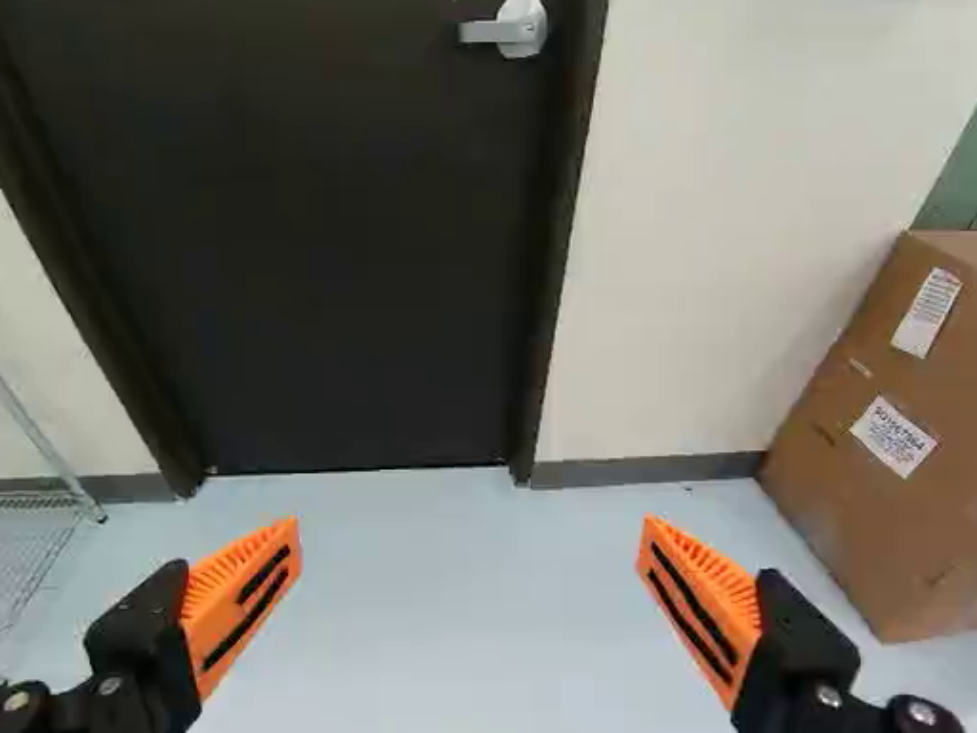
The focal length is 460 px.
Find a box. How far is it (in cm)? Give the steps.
Location: (909, 460)
Endpoints: (905, 235), (905, 640)
Apparent size = 640 - 235 = 405 px
Real size ≈ 80.5 cm
Depth = focal length * real size / apparent size = 460 * 80.5 / 405 = 91.4 cm
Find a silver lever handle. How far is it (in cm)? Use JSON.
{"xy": [519, 27], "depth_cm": 65.6}
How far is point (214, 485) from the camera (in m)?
1.24
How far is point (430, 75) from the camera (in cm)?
74.4
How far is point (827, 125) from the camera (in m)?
0.77
